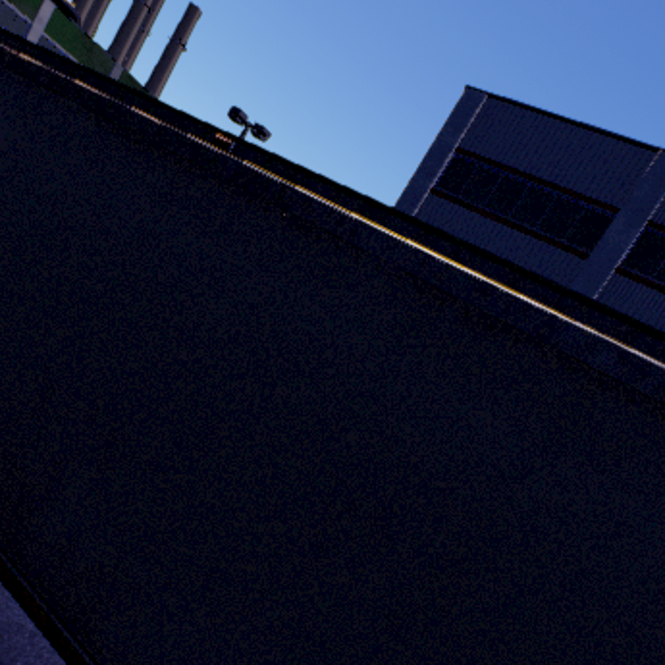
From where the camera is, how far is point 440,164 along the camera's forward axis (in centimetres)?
2703

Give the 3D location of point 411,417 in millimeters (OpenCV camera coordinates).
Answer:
(334, 378, 2646)

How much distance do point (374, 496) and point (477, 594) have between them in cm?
58

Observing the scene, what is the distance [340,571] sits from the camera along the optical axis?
8.43 ft

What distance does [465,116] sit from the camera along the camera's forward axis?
89.2 ft

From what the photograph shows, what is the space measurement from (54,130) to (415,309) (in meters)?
2.81

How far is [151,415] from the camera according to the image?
322cm

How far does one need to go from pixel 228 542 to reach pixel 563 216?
24175mm

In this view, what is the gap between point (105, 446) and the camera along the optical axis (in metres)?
3.30

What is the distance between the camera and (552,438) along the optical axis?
240cm

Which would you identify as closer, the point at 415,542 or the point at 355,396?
the point at 415,542

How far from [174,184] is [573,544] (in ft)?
8.98

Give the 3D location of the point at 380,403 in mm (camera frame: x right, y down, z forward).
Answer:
(207, 329, 2718)

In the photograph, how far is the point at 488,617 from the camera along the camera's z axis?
2.29m

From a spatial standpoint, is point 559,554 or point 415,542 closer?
point 559,554

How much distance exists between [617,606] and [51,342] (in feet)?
10.7

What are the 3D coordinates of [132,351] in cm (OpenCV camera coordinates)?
(-112, 12, 339)

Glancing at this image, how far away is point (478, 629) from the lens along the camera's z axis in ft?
7.50

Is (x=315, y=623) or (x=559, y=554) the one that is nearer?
(x=559, y=554)

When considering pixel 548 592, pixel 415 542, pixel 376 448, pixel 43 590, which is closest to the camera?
pixel 548 592

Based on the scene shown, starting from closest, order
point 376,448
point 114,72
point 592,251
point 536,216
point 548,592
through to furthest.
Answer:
point 548,592 < point 376,448 < point 592,251 < point 536,216 < point 114,72

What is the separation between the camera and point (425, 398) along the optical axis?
265 centimetres

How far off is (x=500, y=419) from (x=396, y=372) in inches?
19.3
